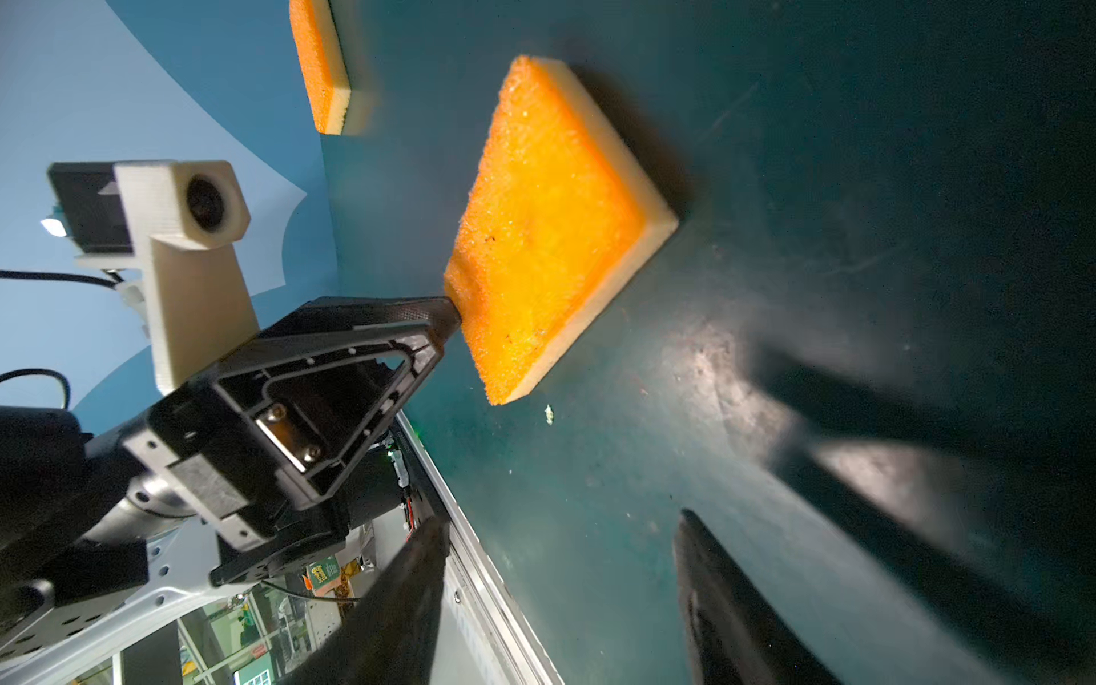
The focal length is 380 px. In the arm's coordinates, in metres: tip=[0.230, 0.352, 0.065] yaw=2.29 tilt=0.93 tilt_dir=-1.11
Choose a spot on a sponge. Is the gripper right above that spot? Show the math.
Sponge: pixel (568, 217)
Going straight down, the gripper lands at: (676, 451)
Offset right in the image ≈ -0.024 m
Offset up in the image ≈ 0.070 m
Image right, in the arm's axes = (cos(yaw), sin(yaw)) = (cos(2.29), sin(2.29)) = (-0.659, 0.752)
Image up, in the arm's axes = (-sin(yaw), cos(yaw)) = (-0.752, -0.659)
Move = offset right · image right + offset up · image up = -0.024 · (-0.659, 0.752) + 0.070 · (-0.752, -0.659) = (-0.037, -0.064) m
Target = tip + move = (0.230, 0.352) + (-0.037, -0.064) = (0.193, 0.288) m
Length of the move = √((-0.037)² + (-0.064)²) = 0.074 m
Lined up (within 0.02 m)? 0.074 ≥ 0.02, so no
